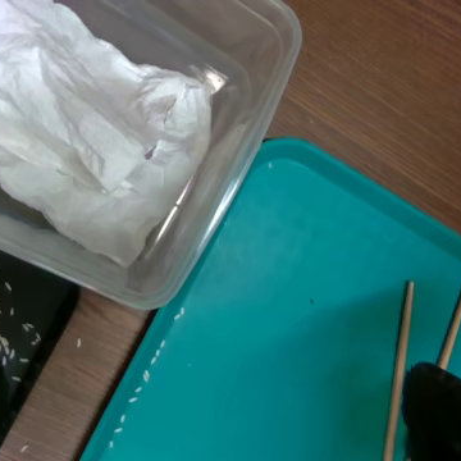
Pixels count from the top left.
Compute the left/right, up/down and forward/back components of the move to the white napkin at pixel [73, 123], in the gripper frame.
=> 8.0 centimetres to the left, 2.1 centimetres up and 18.2 centimetres forward
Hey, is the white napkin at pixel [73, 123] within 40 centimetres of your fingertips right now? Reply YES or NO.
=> YES
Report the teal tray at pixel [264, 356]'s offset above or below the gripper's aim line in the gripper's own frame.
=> 17.2 centimetres down
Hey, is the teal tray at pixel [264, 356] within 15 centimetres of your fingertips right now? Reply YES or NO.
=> NO
